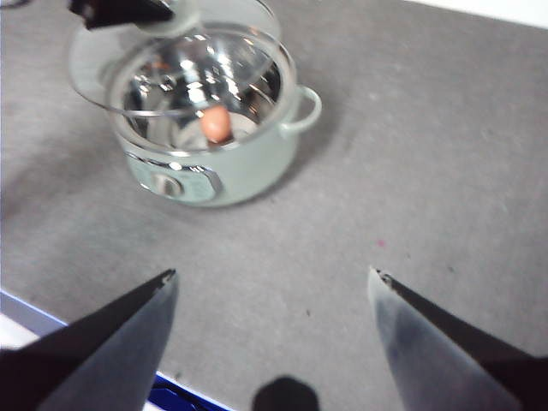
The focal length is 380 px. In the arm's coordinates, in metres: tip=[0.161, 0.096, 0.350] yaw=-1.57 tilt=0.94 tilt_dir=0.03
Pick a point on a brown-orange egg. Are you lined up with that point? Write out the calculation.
Brown-orange egg: pixel (217, 123)
Where the gripper would land if lowered straight down: (288, 397)
Gap right in the image ≈ -0.095 m
Gap up in the image ≈ 0.316 m
Image right, in the arm's axes = (cos(yaw), sin(yaw)) = (cos(-1.57), sin(-1.57)) = (0.001, -1.000)
Image up, in the arm's axes = (-sin(yaw), cos(yaw)) = (1.000, 0.001)
Move = gap right * image right + gap up * image up = -0.095 * (0.001, -1.000) + 0.316 * (1.000, 0.001) = (0.316, 0.095) m
Target = tip + move = (0.161, 0.096) + (0.316, 0.095) = (0.477, 0.191) m
Length of the move = sqrt(0.316^2 + 0.095^2) = 0.330 m
Lined up (within 0.02 m)? 0.330 >= 0.02, so no
